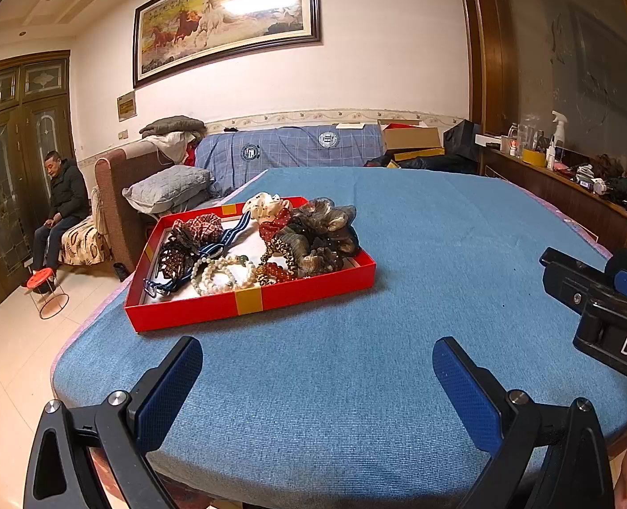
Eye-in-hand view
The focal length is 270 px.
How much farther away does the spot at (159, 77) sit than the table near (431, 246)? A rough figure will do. 154 centimetres
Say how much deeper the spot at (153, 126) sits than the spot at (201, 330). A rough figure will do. 144 centimetres
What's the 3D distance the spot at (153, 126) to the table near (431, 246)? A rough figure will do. 215 centimetres
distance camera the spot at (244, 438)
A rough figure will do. 15 centimetres
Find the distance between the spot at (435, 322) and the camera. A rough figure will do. 24 centimetres
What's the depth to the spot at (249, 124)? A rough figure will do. 206 centimetres
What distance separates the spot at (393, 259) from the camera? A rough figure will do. 35 centimetres
